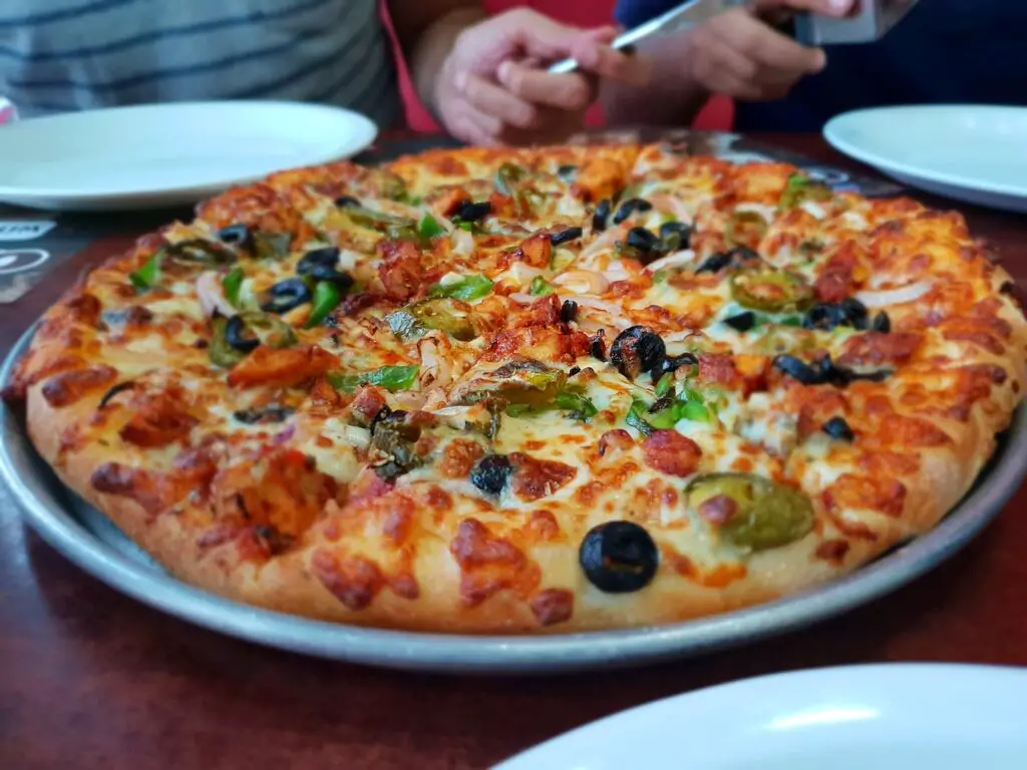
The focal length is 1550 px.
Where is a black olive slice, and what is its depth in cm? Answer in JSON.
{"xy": [618, 556], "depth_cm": 36.1}
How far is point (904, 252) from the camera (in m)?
0.501
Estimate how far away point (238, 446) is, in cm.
41.0
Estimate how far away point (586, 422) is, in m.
0.411
